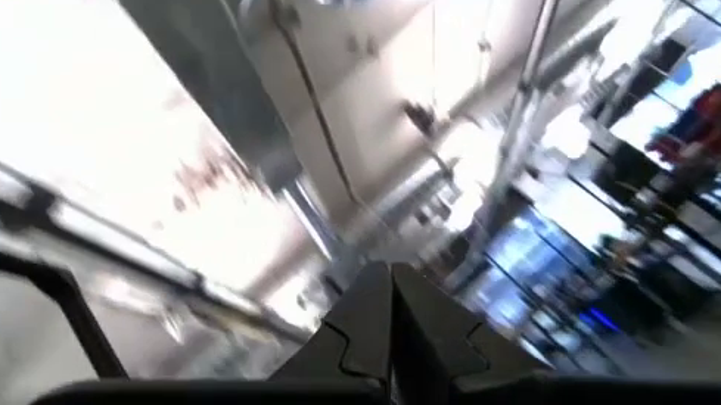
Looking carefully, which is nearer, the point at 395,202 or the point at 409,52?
the point at 409,52

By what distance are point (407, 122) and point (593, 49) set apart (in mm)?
1886

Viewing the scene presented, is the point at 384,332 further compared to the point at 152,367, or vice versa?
the point at 152,367

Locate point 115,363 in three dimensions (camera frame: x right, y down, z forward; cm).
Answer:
(-45.0, 29.5, 85.2)

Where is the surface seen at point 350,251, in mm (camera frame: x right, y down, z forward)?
(-121, 533, 5263)

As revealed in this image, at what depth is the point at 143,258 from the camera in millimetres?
2095

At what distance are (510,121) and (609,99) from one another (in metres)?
0.92

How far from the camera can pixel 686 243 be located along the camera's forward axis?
166.79 inches

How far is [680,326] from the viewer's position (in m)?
4.28

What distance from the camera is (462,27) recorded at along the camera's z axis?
358.1cm

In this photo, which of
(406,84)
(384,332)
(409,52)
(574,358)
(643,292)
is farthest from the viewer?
(574,358)

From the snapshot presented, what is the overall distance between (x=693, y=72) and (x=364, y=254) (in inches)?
139.16

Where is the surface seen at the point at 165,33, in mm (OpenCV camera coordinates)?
(-878, -764, 2095)

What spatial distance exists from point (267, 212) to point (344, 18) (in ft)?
5.48

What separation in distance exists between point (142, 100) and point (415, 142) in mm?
2786

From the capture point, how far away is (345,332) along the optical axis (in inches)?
2.75

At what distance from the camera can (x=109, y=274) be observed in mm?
1992

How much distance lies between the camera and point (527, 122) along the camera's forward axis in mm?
5005

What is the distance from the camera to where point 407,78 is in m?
3.68

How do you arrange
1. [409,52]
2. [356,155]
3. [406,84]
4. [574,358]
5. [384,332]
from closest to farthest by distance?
[384,332], [409,52], [406,84], [356,155], [574,358]

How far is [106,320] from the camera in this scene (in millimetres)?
3564

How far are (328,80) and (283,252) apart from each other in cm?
194.0
